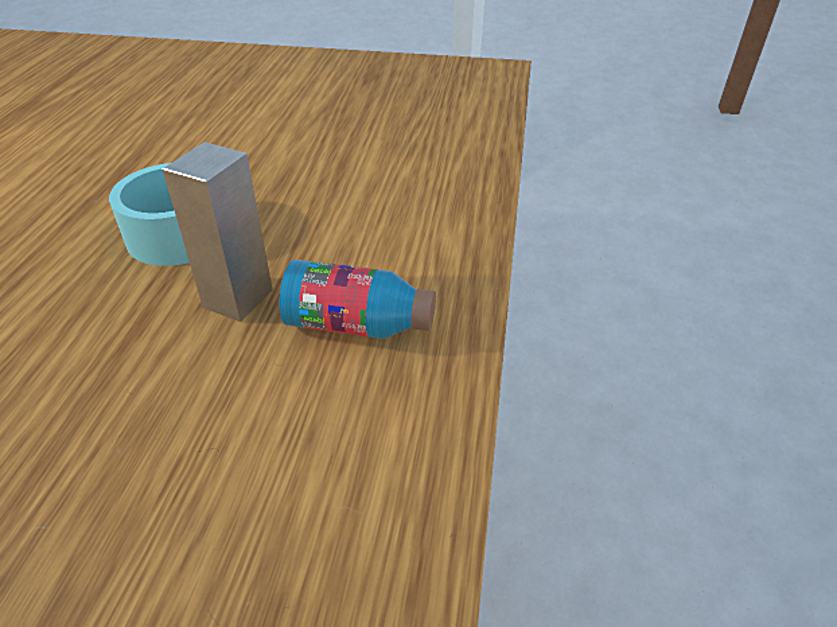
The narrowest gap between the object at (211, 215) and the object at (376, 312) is 2.9 centimetres.
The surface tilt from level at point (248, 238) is 90 degrees.
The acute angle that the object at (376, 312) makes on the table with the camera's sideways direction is 11 degrees.
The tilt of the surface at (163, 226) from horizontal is 90 degrees.
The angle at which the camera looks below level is 42 degrees.
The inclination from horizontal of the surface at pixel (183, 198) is 90 degrees.
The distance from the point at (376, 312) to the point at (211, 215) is 13.0 centimetres.
